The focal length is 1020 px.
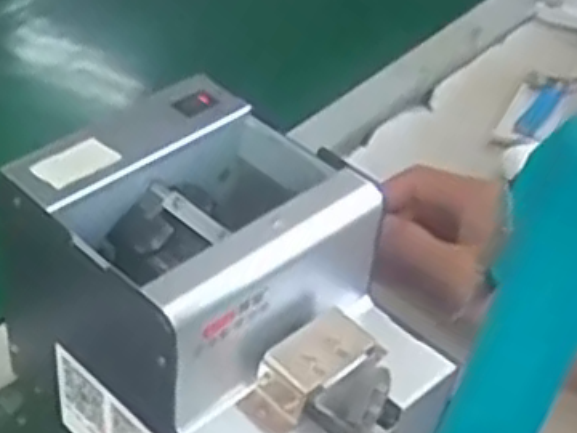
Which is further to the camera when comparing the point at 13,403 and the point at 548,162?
the point at 13,403

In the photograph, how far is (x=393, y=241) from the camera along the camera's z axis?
0.570 metres

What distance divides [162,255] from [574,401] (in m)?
0.228

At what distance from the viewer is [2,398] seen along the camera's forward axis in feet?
1.692

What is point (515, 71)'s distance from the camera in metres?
0.805

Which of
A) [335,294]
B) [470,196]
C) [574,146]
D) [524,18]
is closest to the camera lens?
[574,146]

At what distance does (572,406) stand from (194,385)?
0.221 metres

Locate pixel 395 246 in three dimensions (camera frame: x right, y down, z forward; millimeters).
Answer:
(58, 17, 570)

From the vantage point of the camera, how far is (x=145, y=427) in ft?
1.420

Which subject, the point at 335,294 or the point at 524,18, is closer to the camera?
the point at 335,294

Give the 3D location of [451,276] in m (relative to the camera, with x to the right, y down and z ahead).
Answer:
(0.087, 0.033, 0.558)

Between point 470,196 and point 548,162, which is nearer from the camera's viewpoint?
point 548,162

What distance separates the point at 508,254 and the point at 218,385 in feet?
0.469

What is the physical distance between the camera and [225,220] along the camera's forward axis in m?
0.514

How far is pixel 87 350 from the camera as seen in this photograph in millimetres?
445

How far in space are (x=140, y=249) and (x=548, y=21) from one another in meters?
0.498

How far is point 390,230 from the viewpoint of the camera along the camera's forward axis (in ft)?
1.875

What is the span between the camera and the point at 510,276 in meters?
0.355

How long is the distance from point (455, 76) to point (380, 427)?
410 millimetres

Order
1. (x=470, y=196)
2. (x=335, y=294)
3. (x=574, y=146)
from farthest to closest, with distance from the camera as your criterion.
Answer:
(x=470, y=196), (x=335, y=294), (x=574, y=146)

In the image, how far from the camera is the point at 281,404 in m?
0.432

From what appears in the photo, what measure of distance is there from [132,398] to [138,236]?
0.090 meters

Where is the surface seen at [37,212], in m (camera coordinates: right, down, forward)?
(-0.105, -0.002, 0.418)
